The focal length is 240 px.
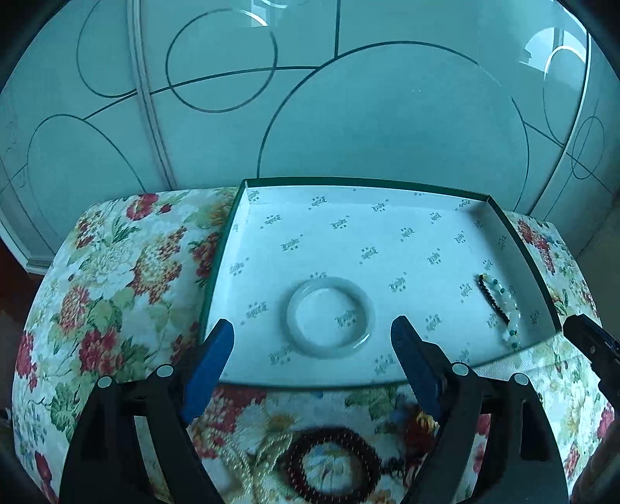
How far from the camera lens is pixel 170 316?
17.9 centimetres

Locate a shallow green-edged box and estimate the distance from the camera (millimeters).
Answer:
(494,223), 252 millimeters

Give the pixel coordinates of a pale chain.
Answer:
(243, 466)

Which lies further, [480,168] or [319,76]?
[480,168]

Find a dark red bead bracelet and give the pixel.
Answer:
(333,461)

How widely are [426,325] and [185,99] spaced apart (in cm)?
38.1

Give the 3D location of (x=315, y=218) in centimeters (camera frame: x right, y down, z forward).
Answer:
(0.3, -4.4, 25.8)

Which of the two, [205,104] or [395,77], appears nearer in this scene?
[395,77]

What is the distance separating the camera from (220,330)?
100 mm

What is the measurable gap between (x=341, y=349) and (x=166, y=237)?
8.86 inches

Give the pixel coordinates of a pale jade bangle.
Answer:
(329, 316)

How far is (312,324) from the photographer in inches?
7.12

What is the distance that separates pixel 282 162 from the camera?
0.32 metres

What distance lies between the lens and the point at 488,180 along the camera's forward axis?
12.33 inches

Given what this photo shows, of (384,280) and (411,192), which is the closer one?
(384,280)

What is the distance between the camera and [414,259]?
0.744 ft

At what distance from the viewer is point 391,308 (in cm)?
19.1

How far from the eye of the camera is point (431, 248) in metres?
0.24

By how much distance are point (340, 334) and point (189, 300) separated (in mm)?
134

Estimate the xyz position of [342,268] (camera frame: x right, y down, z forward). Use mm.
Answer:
(28, 8, 217)

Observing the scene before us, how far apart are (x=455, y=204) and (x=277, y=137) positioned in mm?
254
